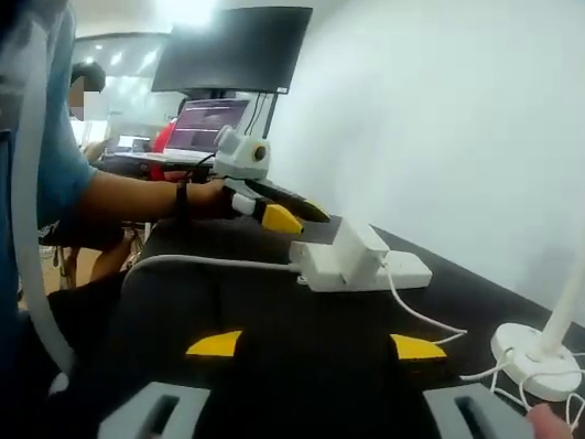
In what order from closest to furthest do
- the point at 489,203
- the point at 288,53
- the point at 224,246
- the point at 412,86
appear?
the point at 224,246 < the point at 489,203 < the point at 288,53 < the point at 412,86

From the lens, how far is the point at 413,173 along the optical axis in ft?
2.300

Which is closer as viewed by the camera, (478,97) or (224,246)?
(224,246)

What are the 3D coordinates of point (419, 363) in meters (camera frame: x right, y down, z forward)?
(0.052, 0.060, 0.073)

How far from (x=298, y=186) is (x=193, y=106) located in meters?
0.909

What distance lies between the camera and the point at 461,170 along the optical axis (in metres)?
0.532

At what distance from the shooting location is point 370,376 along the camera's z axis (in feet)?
0.424

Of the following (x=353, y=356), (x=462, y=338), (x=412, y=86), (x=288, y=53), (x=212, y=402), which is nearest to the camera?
(x=212, y=402)

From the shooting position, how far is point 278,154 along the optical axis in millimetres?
2058

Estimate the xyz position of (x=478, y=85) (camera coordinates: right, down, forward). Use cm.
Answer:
(55.0, -42.7, 45.1)

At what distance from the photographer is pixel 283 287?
23.9cm

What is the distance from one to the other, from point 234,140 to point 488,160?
62.0 cm

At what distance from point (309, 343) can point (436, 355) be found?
10.3 centimetres

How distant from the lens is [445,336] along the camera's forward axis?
6.92 inches

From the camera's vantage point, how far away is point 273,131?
2322 millimetres

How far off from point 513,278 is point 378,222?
541mm

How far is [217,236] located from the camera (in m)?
0.354

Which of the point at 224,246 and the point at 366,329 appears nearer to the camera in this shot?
the point at 366,329

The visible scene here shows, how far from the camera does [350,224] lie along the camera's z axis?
238 mm

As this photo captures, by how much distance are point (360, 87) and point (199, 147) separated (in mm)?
833

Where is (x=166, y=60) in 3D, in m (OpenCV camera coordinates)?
(-0.535, -0.655, 0.690)

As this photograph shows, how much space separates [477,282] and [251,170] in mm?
494

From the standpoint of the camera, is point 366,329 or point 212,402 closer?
point 212,402
